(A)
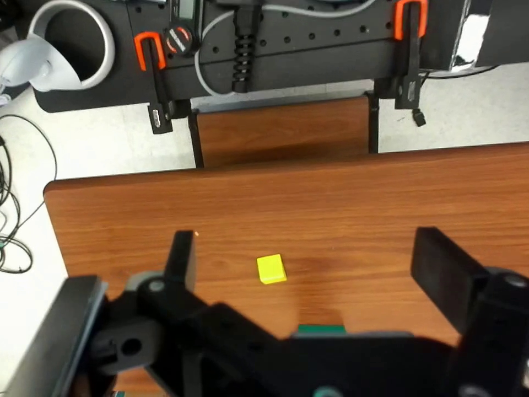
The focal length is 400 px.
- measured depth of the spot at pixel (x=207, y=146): 118 cm
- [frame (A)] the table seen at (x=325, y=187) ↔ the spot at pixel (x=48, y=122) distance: 120 cm
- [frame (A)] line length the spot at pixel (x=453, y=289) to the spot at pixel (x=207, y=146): 108 cm
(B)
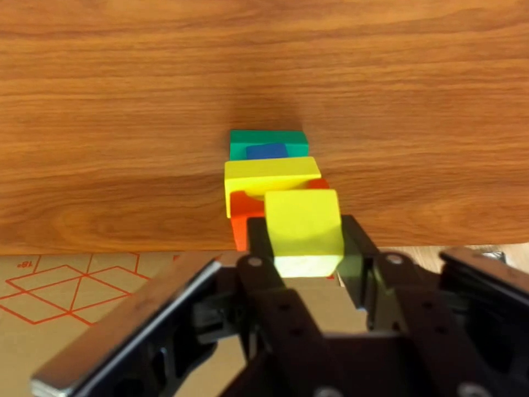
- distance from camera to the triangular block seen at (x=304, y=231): 16 cm
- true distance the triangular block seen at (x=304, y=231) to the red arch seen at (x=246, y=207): 8 cm
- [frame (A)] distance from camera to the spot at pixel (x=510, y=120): 113 cm
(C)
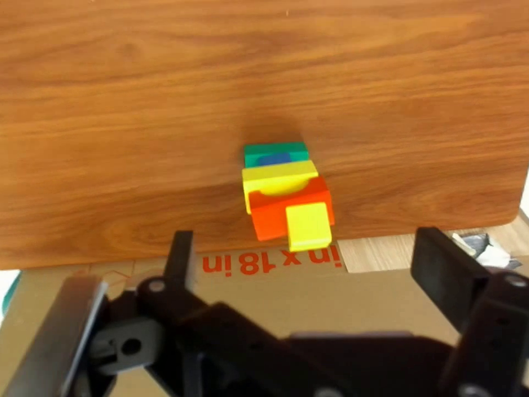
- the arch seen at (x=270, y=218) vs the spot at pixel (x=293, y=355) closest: the spot at pixel (x=293, y=355)
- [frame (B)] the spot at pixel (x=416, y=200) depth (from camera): 37 cm
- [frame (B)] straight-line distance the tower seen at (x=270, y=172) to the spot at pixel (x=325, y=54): 11 cm
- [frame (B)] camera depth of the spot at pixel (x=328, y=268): 16 cm
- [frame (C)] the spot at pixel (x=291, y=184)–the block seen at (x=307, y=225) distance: 4 cm
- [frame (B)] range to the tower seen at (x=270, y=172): 26 cm
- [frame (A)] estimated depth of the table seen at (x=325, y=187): 47 cm
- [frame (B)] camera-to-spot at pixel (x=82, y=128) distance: 32 cm
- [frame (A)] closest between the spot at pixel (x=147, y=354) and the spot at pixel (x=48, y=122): the spot at pixel (x=147, y=354)
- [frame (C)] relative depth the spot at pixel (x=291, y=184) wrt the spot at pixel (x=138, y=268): -14 cm
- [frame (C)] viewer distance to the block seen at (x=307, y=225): 32 cm
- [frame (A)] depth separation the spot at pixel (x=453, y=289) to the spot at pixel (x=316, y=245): 36 cm
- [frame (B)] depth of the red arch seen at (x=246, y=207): 24 cm
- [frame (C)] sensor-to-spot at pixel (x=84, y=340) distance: 9 cm
